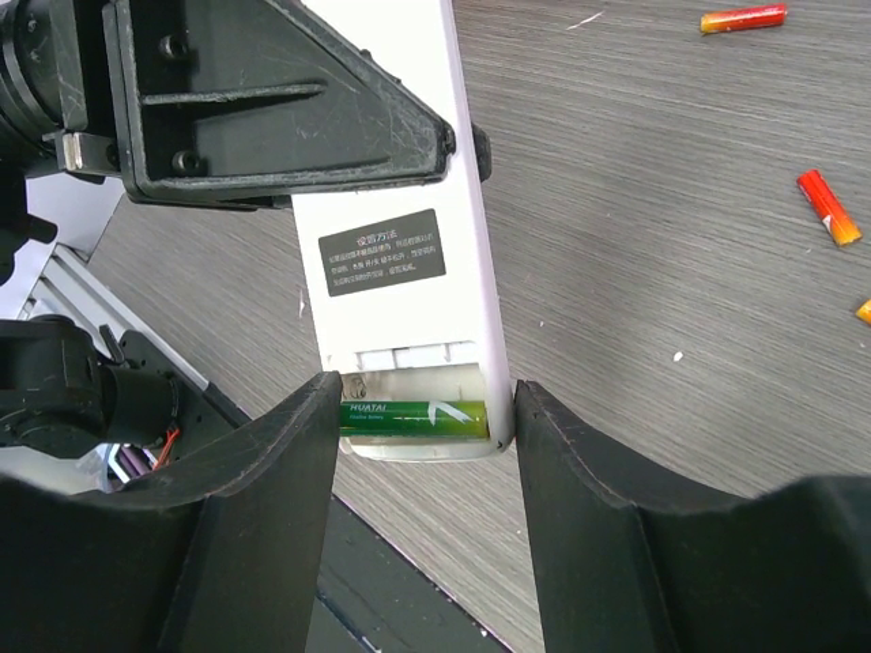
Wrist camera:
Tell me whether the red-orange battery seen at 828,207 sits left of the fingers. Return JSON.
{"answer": false}
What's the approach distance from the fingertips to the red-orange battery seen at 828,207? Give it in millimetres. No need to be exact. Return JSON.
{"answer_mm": 134}
